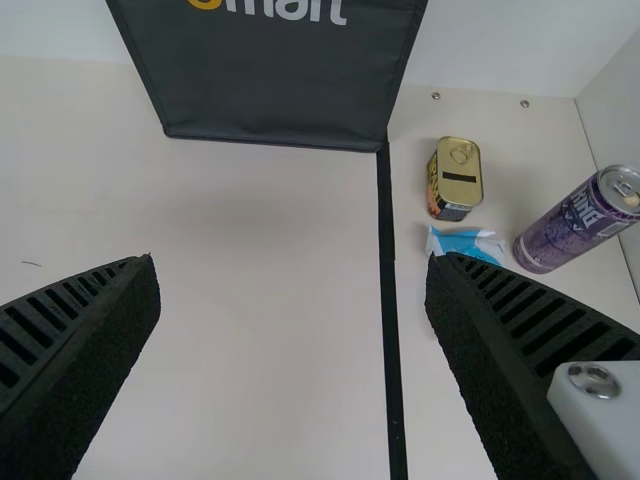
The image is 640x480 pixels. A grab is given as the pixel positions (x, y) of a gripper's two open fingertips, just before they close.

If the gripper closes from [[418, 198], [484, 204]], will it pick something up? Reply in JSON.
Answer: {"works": true}

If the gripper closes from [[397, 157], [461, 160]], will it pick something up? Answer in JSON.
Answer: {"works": false, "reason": "finger_hits_object"}

